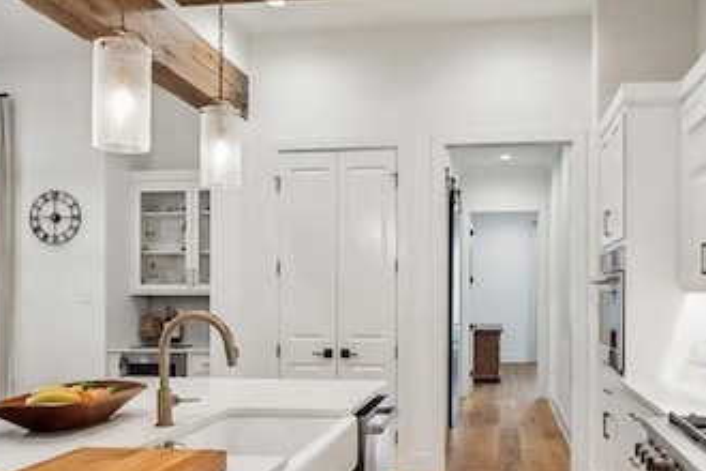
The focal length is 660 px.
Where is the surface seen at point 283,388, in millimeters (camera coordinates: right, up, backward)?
(-294, -673, -2917)

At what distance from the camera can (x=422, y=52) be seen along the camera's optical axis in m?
4.74

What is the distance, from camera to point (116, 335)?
18.2 ft

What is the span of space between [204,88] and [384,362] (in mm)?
2188

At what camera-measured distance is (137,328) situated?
5.95m

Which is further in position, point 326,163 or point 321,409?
point 326,163

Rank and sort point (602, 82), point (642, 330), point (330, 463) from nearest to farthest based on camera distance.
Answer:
1. point (330, 463)
2. point (642, 330)
3. point (602, 82)

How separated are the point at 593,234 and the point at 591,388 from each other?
3.32ft

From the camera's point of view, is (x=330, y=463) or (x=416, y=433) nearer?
(x=330, y=463)

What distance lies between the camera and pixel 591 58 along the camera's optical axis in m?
4.39

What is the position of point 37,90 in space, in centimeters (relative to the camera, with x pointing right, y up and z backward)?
(-244, 112, -551)

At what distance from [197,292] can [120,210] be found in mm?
904

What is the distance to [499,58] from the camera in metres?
4.60

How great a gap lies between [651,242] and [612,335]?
586mm

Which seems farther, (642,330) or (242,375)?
(242,375)

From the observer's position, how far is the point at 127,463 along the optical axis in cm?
147

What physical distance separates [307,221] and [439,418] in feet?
5.56

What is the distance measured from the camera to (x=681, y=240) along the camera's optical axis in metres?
3.15

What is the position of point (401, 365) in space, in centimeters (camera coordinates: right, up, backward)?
(35, -92, -463)

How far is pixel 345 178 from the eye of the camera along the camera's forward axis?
4.80m

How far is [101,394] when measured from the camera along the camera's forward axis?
2225mm

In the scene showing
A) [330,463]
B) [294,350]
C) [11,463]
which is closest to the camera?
[11,463]

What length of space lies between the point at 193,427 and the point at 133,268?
3.86 m
